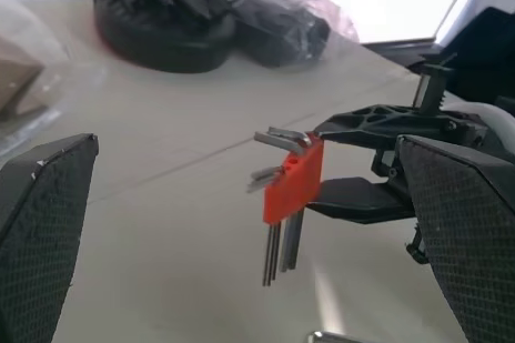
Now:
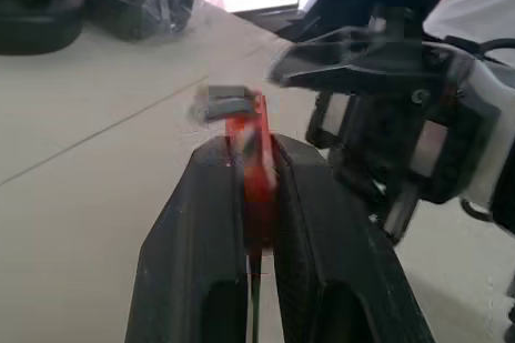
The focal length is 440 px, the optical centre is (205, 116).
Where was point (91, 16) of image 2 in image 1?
[238, 43]
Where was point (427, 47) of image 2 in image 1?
moved
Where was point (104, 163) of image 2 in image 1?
[246, 167]
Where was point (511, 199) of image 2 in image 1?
moved
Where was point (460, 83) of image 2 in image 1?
moved
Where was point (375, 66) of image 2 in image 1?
moved
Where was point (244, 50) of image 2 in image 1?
[374, 82]
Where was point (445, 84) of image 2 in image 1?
moved
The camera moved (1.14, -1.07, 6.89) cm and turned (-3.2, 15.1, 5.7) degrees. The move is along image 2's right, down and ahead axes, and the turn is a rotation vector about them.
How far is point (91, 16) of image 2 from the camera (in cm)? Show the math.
Same point in image 1: (238, 43)
Lens distortion: small
Without the rotation = (238, 43) rotated by (3.2, -15.1, -5.7) degrees = (112, 19)
Parallax in x = 112 − 91 = 21 px
Pixels from centre = 112 − 205 = -93 px
Depth = (focal length × move right − pixels from centre × move ahead) / parallax = (440 × 1.14 − (-93) × 6.89) / 21 = (501.6 − (-640.77)) / 21 = 1142.37 / 21 = 54.4 cm
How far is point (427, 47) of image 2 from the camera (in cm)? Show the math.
Same point in image 1: it moved, so can't triangulate
Depth by eye ≈ 15.6 cm
